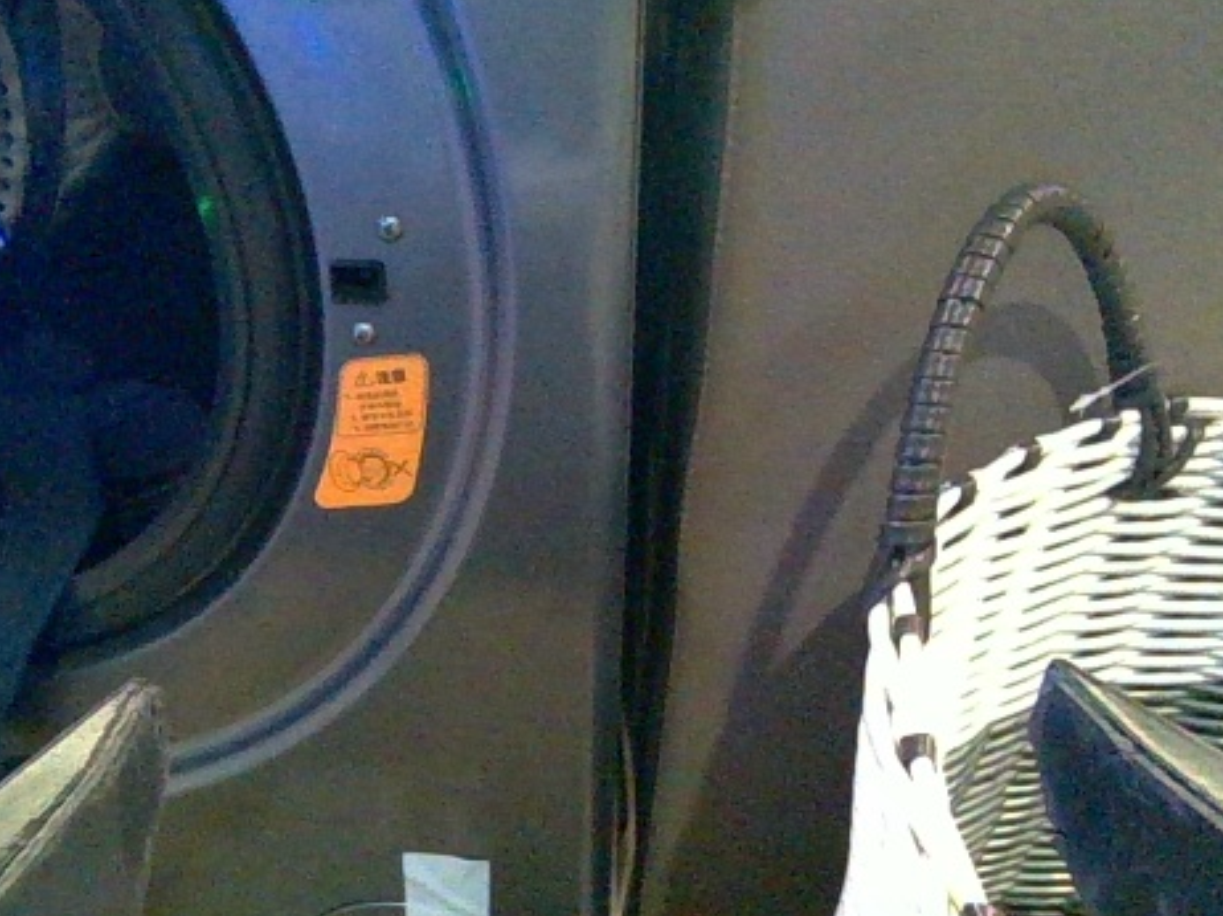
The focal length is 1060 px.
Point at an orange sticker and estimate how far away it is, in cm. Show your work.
Location: (374, 432)
Endpoints: (335, 424), (425, 442)
Apparent size = √((425 - 335)² + (442 - 424)²) = 92 px
True size ≈ 3.2 cm
Depth = focal length × true size / apparent size = 1060 × 3.2 / 92 = 36.9 cm
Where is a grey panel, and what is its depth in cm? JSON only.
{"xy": [888, 131], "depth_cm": 32.0}
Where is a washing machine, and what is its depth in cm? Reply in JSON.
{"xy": [488, 342], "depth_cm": 35.1}
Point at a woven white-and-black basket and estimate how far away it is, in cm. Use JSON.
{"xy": [1078, 583], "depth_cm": 35.8}
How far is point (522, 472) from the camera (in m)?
0.376
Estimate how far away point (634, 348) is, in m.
0.375
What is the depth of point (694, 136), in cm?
33.5
